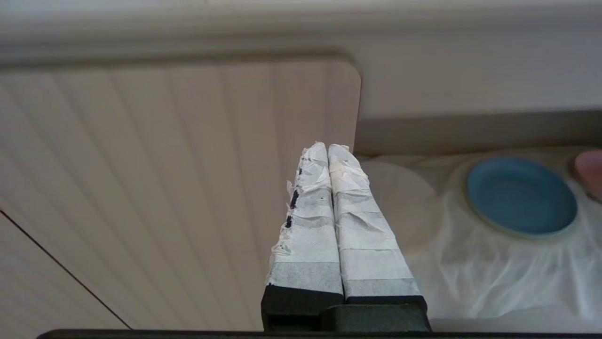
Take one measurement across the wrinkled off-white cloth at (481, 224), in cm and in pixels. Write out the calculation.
Actual size ≈ 35.9 cm
Edges: (481, 153), (481, 317)
Size in the image = 317 − 153 = 164 px
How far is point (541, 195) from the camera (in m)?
0.624
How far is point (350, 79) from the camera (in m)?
0.259
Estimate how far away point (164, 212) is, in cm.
36.4
